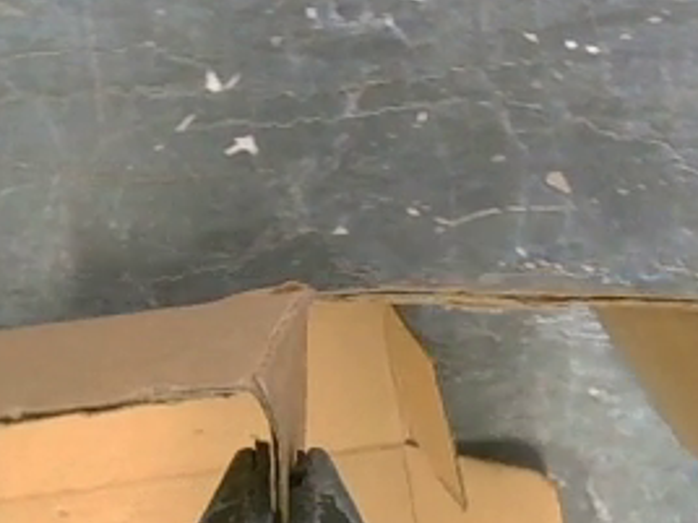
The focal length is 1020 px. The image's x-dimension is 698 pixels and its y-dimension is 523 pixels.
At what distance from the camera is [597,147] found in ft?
1.18

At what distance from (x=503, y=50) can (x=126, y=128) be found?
0.448 ft

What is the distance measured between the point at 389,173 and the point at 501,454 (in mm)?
108

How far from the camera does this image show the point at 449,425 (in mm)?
364

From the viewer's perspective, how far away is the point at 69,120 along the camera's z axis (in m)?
0.37

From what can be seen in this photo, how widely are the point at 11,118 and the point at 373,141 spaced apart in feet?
0.44

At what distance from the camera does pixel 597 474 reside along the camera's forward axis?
361mm

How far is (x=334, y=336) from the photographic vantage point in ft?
1.18

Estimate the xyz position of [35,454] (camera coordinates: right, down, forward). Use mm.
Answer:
(-114, 70, 358)

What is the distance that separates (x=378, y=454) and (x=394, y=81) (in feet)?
0.43

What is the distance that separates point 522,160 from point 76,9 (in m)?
0.17

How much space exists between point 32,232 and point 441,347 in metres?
0.16

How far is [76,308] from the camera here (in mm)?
378

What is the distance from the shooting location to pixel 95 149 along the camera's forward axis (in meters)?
0.37

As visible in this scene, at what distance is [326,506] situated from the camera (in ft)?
0.38

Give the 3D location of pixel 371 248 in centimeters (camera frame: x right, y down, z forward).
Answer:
(0.8, -0.4, 36.6)

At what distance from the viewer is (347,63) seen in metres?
0.36

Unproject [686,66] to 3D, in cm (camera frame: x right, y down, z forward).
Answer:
(11.3, -6.5, 35.6)
